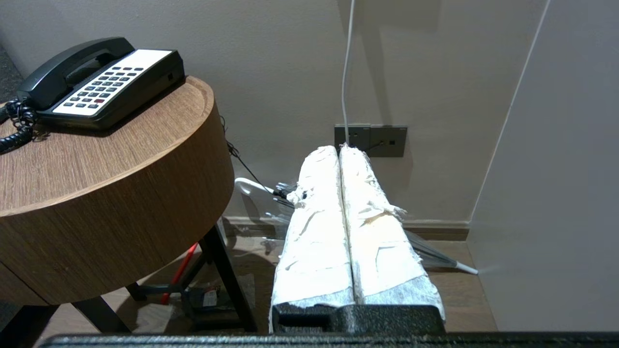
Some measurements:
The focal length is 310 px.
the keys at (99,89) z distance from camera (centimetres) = 46.3
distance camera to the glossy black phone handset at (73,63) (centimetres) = 47.7
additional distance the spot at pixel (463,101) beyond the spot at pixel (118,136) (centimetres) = 25.9
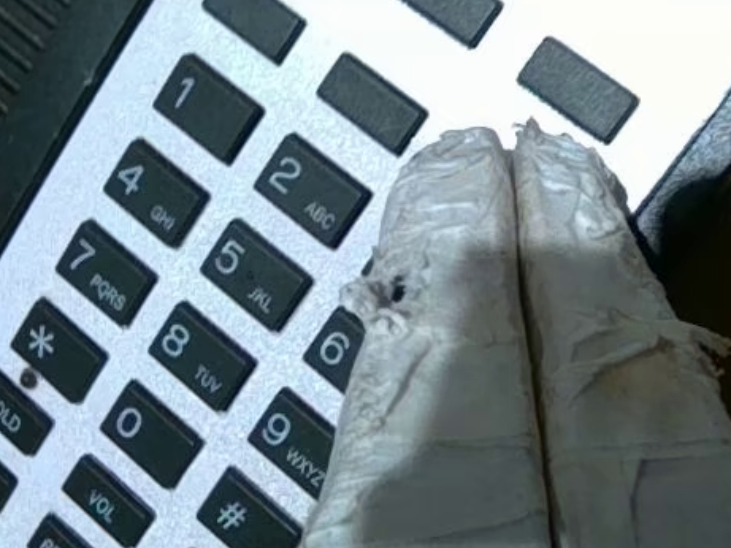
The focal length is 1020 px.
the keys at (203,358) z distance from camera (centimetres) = 15.5
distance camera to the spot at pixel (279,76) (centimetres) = 14.9
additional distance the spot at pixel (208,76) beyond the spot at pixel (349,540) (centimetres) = 7.9
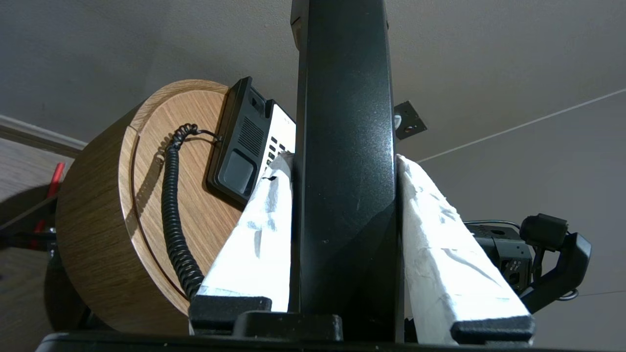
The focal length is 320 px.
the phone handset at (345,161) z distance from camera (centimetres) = 10.5
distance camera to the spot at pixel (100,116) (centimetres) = 69.2
